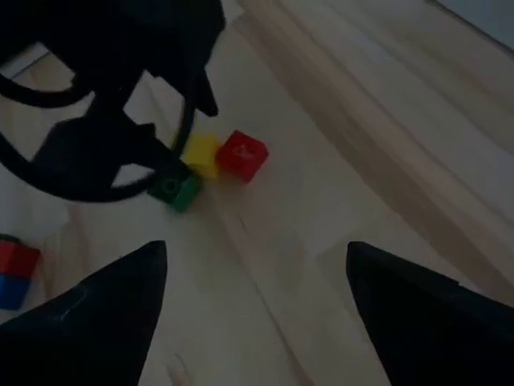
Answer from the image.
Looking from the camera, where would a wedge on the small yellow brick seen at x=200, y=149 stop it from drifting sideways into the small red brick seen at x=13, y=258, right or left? Left.
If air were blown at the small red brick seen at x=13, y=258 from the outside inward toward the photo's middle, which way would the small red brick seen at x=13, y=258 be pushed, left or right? Right.
